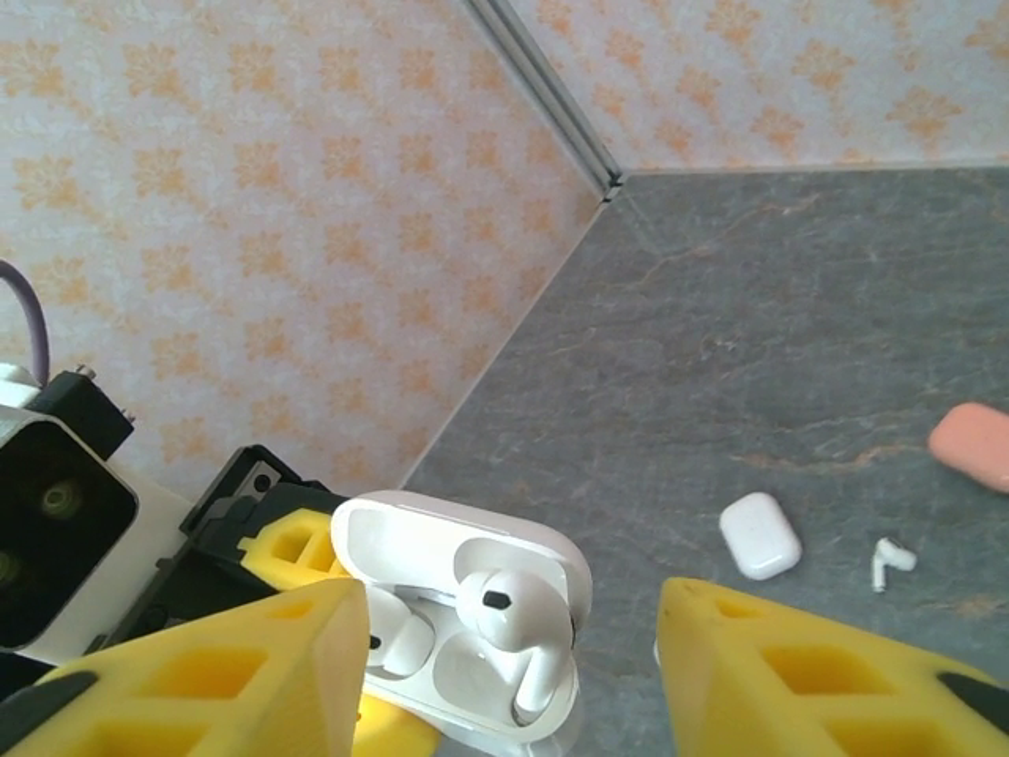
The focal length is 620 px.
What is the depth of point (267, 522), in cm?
16.8
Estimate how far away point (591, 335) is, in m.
0.70
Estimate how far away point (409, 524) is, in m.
0.13
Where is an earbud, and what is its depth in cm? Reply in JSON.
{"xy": [513, 607], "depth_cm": 10.9}
